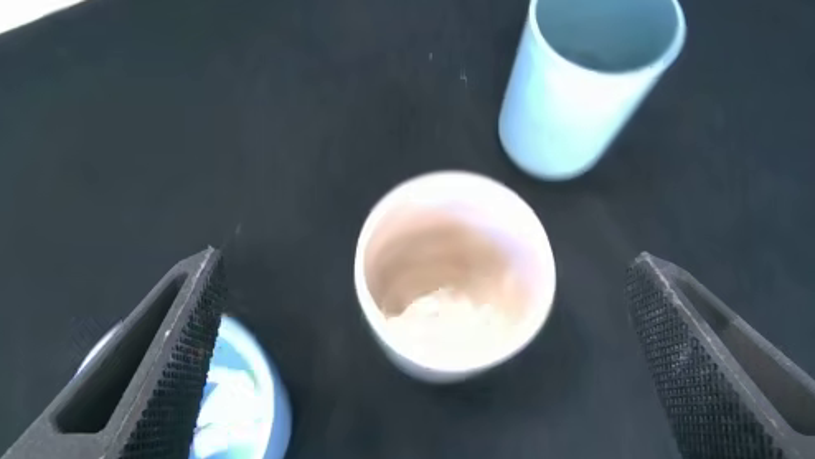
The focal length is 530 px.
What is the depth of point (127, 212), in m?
0.338
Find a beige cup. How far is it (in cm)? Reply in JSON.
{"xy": [454, 266], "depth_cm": 28.3}
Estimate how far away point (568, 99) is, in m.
0.252
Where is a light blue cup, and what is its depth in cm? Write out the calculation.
Location: (601, 47)
Opposite edges: (515, 64), (642, 99)
Apparent size = √((642 − 515)² + (99 − 64)²) = 132 px
Real size ≈ 6.2 cm
Distance from the camera = focal length × real size ÷ apparent size = 530 × 6.2 ÷ 132 = 24.9 cm
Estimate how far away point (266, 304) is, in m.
0.315
